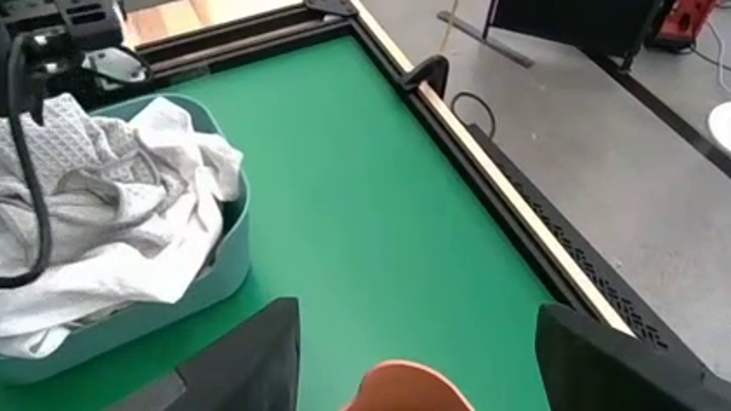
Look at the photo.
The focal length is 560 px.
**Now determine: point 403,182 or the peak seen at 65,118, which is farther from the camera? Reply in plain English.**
That's point 403,182.

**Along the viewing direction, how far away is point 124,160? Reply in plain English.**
It's 50 cm away.

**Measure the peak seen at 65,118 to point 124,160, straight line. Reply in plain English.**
Approximately 6 cm.

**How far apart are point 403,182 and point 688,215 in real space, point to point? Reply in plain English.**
Just about 147 cm.

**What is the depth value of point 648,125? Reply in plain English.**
It's about 202 cm away.

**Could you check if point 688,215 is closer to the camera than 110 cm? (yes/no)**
no

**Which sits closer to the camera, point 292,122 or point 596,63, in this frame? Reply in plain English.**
Point 292,122 is nearer the lens.

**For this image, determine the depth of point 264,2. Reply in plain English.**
Looks like 86 cm.

